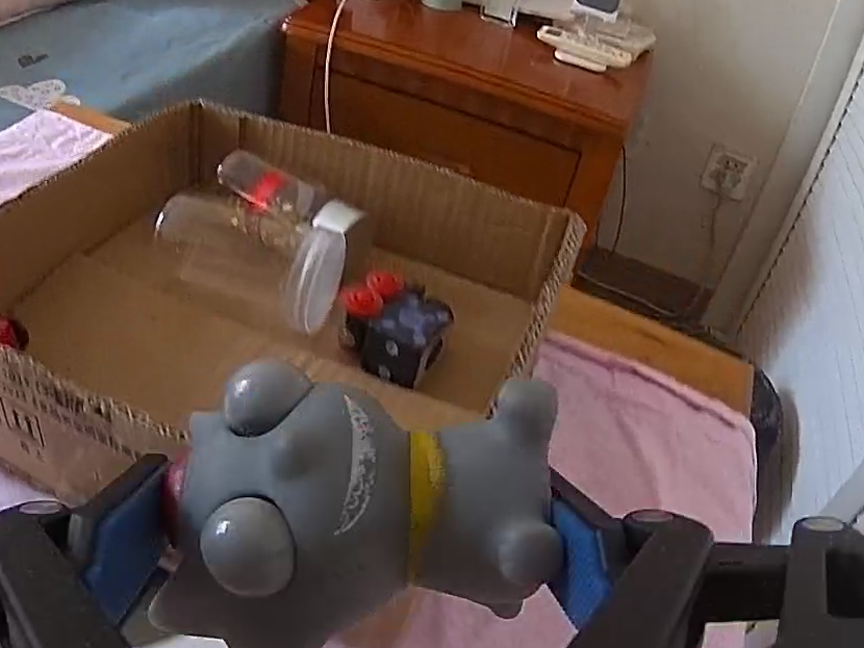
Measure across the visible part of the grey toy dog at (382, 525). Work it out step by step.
Physical size ~ 5.9 cm
Edge pixels: (170, 510), (560, 539)
Size in pixels = sqrt((560 - 170)**2 + (539 - 510)**2) = 391 px
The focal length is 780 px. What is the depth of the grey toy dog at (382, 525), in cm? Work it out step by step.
Depth = focal length * physical size / size in pixels = 780 * 5.9 / 391 = 11.8 cm
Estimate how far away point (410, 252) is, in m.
0.456
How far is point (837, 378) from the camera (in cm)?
75.8
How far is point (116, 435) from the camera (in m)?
0.254
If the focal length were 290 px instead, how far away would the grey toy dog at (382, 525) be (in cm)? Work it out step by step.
Depth = focal length * physical size / size in pixels = 290 * 5.9 / 391 = 4.4 cm
